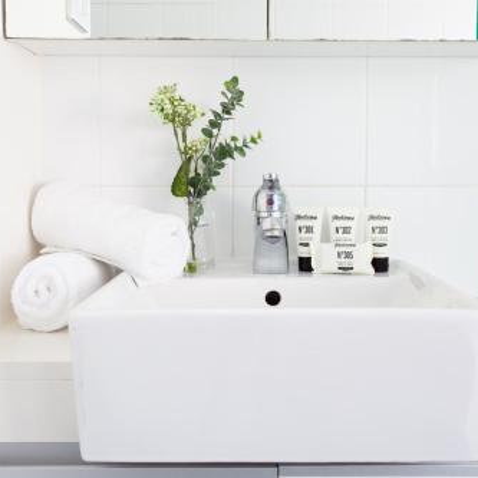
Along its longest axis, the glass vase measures 0.4 feet.
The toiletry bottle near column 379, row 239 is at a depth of 6.9 feet.
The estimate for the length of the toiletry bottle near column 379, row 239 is 0.4 feet.
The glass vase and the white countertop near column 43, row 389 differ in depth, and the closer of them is the white countertop.
